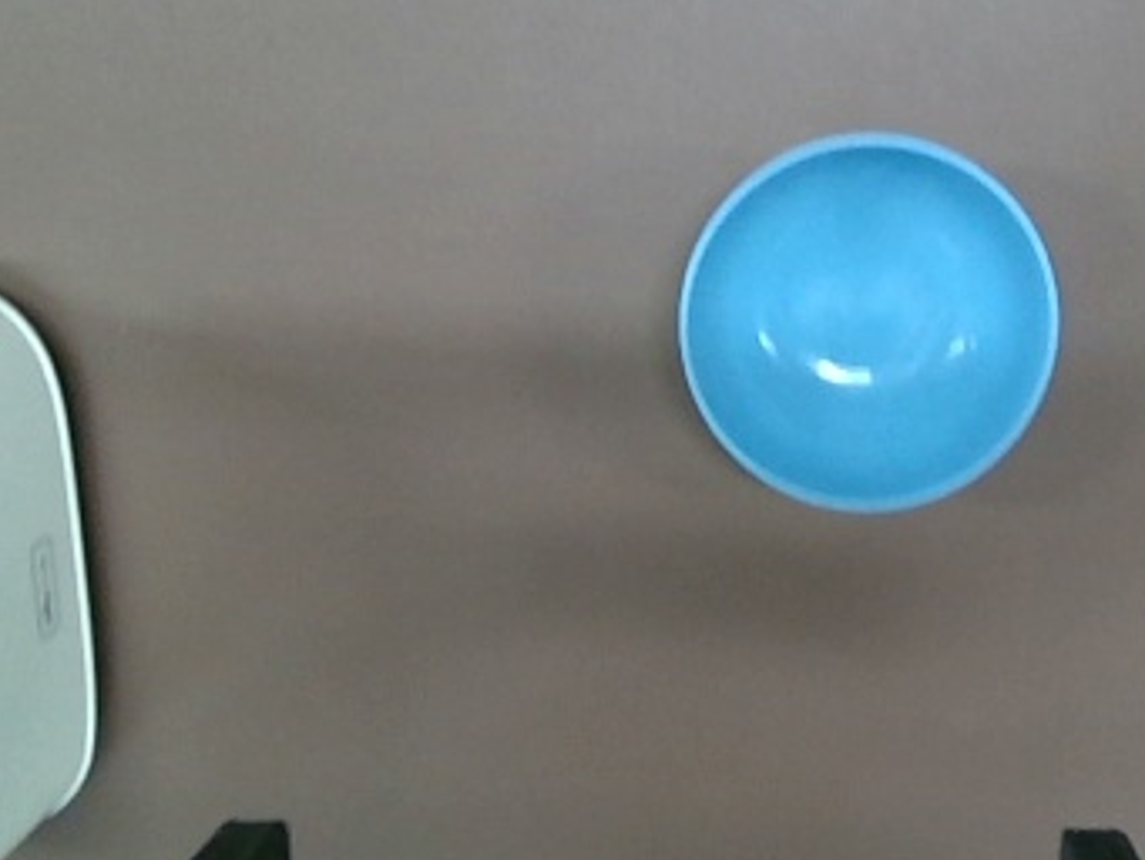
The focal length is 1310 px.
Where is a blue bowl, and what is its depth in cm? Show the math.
Position in the image: (867, 314)
Opposite edges: (679, 324), (1056, 324)
Apparent size = 1056 − 679 = 377 px
Real size ≈ 13.6 cm
Depth = focal length × real size ÷ apparent size = 1310 × 13.6 ÷ 377 = 47.3 cm
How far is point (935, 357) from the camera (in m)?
0.504
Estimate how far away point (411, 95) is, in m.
0.497
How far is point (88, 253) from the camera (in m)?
0.508
